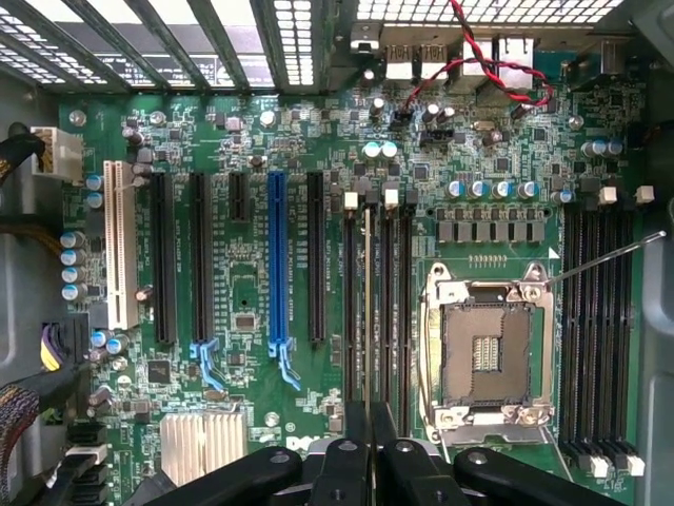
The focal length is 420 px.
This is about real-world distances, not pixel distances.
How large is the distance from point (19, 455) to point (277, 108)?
225 mm

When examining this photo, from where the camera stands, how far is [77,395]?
21.7 cm

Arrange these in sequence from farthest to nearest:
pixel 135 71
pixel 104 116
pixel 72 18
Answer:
pixel 104 116
pixel 135 71
pixel 72 18

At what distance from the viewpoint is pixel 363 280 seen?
0.228 m

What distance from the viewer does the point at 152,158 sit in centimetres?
22.2

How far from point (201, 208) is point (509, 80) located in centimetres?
16.8

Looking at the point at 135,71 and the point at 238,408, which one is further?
the point at 238,408

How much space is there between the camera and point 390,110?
8.91 inches

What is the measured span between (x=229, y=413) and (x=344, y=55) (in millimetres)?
202

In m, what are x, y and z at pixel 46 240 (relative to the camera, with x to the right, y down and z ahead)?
(-0.150, -0.009, 0.213)

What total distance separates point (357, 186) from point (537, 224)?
10.1 cm

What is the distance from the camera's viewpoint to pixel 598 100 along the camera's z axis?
0.230 metres

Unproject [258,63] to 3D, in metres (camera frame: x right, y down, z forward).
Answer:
(-0.036, -0.089, 0.190)

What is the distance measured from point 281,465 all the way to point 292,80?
0.577 feet

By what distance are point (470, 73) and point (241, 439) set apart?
22.4cm

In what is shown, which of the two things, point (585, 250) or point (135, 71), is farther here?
point (585, 250)

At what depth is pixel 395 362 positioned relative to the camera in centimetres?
23.3

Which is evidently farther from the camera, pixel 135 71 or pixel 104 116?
pixel 104 116

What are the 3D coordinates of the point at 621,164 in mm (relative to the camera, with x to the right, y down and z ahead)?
(163, -53, 234)

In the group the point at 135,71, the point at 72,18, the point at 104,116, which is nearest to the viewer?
the point at 72,18

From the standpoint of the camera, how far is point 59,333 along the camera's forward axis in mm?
200

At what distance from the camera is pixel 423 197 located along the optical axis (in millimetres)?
230

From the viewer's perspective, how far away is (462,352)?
0.766ft
